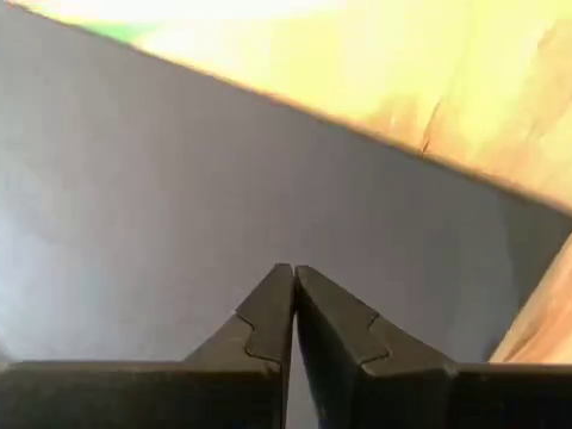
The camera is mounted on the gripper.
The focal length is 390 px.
| the dark grey sheet located at 110,203 depth (centimeters) | 17.2 |
| depth of pixel 39,94 (centimeters) | 17.0 |
| depth at pixel 448,238 (centimeters) | 14.1 |
| pixel 109,79 distance from lens (centimeters) | 16.0 |
| pixel 35,227 minus pixel 482,216 depth (centimeters) | 4.8 |
| range to pixel 570,238 (centimeters) | 13.2 |
| pixel 442,132 depth value (centimeters) | 13.4 |
